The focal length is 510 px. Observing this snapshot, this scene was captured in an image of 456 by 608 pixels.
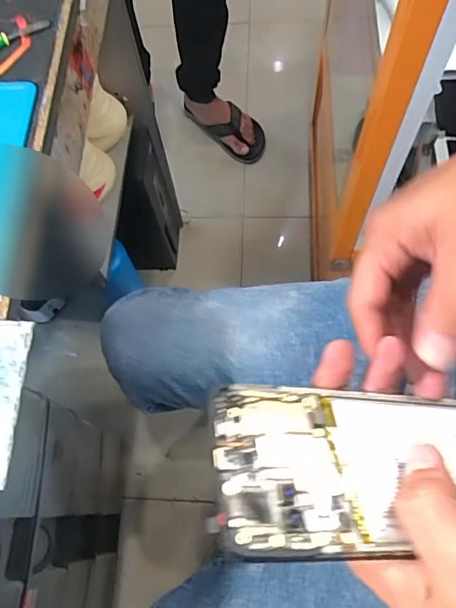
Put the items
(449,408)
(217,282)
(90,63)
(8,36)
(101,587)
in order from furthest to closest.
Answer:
(217,282) → (101,587) → (90,63) → (8,36) → (449,408)

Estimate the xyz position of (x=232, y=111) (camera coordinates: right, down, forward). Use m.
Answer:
(0.010, -0.454, 1.186)

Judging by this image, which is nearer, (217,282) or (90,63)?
(90,63)

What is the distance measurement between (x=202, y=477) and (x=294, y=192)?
2.133ft

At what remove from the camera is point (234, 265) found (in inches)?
44.71

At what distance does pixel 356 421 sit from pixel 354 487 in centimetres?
3.2

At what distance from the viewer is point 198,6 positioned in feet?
3.133

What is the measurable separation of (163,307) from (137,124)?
434 millimetres

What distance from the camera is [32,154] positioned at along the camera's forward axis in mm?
354

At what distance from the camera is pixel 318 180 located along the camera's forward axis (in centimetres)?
116.0

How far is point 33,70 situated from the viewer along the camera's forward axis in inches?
14.97

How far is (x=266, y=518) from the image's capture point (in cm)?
18.6

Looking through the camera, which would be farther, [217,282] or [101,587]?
[217,282]

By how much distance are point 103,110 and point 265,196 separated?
0.512 metres

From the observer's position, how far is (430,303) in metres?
0.239

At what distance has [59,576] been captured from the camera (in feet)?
2.161

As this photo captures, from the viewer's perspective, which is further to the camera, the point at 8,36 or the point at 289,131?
the point at 289,131

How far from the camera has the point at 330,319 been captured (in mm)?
448

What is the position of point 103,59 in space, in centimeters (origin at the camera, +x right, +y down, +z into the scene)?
(-17.3, -34.2, 70.0)

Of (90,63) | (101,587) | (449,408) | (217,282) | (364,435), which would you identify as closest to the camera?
(364,435)

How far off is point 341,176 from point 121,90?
36.4 cm

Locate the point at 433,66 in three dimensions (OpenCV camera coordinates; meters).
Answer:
(0.176, -0.204, 0.434)

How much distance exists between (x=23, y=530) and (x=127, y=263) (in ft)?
1.469
